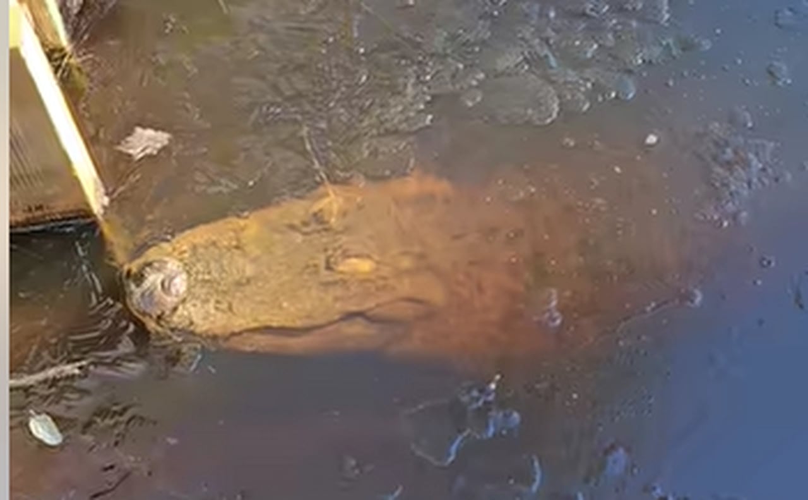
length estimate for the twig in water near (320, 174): 0.10 meters
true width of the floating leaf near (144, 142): 0.03 meters
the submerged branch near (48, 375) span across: 0.01 meters
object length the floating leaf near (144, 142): 0.06 meters
